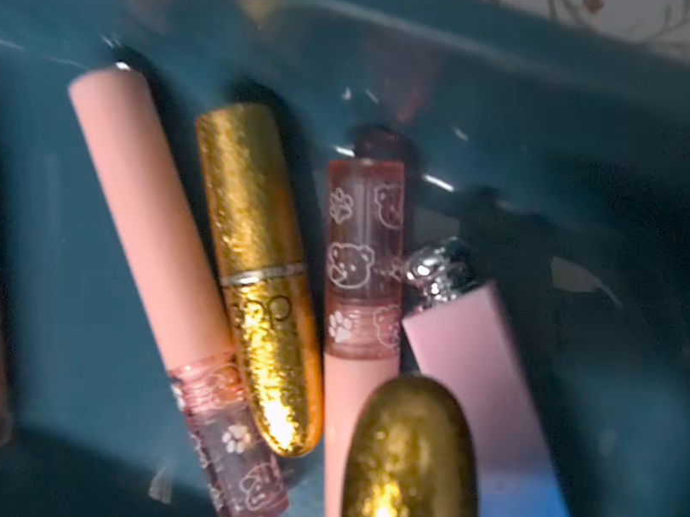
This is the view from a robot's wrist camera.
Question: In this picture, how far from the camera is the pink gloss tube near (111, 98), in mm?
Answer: 122 mm

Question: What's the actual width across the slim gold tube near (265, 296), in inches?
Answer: 0.7 in

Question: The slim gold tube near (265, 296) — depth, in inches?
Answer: 4.8 in

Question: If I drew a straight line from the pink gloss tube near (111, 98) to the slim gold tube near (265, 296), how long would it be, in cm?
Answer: 5.1 cm

